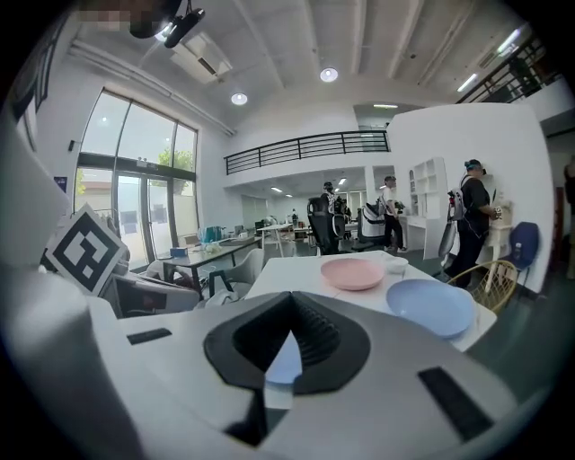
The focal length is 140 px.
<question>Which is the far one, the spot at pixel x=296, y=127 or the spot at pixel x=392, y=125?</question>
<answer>spot at pixel x=296, y=127</answer>
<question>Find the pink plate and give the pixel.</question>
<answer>x=351, y=273</answer>
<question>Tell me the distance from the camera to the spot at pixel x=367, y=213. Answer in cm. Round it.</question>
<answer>321</answer>
